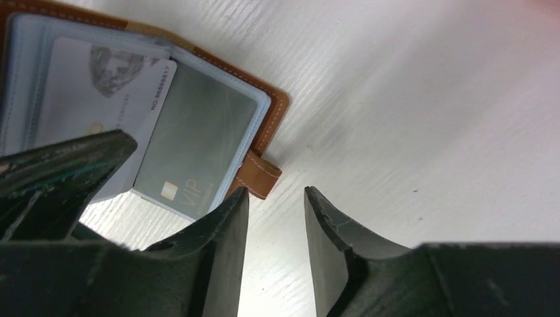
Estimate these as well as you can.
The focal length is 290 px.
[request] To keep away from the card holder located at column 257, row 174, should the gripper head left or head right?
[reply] right
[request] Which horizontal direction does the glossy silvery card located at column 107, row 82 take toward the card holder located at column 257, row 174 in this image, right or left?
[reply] right
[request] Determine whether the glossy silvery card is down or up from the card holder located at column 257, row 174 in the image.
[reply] up
